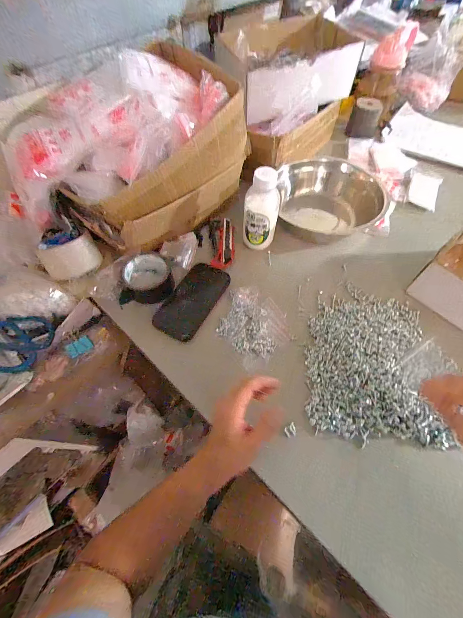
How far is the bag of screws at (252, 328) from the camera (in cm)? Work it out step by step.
Edge pixels: (230, 290), (279, 348)
Actual span across the line of sight ≈ 13.2 cm
Apparent span = √((279 - 230)² + (348 - 290)²) = 76 px
Focal length ≈ 260 px
Distance = focal length · actual span / apparent span = 260 · 13.2 / 76 = 45.2 cm
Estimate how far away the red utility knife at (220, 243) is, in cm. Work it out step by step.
Edge pixels: (221, 218), (223, 269)
Actual span across the line of sight ≈ 10.8 cm
Apparent span = √((223 - 221)² + (269 - 218)²) = 51 px
Distance = focal length · actual span / apparent span = 260 · 10.8 / 51 = 55.1 cm
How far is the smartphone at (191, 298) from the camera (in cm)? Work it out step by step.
Edge pixels: (214, 267), (166, 335)
Actual span across the line of sight ≈ 15.6 cm
Apparent span = √((214 - 166)² + (335 - 267)²) = 83 px
Distance = focal length · actual span / apparent span = 260 · 15.6 / 83 = 48.9 cm
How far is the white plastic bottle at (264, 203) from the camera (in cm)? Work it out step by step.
Edge pixels: (266, 166), (256, 249)
Actual span across the line of sight ≈ 15.8 cm
Apparent span = √((266 - 256)² + (249 - 166)²) = 84 px
Distance = focal length · actual span / apparent span = 260 · 15.8 / 84 = 48.9 cm
